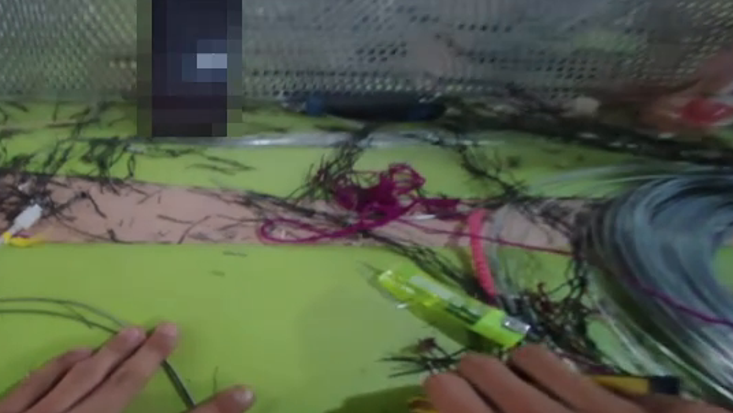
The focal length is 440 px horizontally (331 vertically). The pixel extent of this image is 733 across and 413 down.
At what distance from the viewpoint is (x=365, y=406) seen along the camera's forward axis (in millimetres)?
251

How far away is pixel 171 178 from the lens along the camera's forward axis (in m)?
0.359

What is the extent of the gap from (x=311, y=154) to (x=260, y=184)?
0.074m

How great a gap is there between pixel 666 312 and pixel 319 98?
34.6 centimetres

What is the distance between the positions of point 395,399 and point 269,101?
1.317ft

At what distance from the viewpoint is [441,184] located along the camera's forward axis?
0.454 metres

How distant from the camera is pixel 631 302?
38.6cm

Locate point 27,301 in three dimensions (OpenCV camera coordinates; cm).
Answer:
(-18.6, 7.5, 20.8)

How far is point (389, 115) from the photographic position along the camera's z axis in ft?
1.769

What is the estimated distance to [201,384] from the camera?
0.724 ft

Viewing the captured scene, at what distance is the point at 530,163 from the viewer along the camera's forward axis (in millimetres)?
530

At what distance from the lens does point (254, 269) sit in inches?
11.74

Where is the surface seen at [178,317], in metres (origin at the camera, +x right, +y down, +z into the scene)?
(-0.100, 0.087, 0.246)

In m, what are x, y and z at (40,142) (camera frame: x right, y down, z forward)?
(-0.275, -0.084, 0.335)

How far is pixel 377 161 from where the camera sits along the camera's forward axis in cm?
45.6
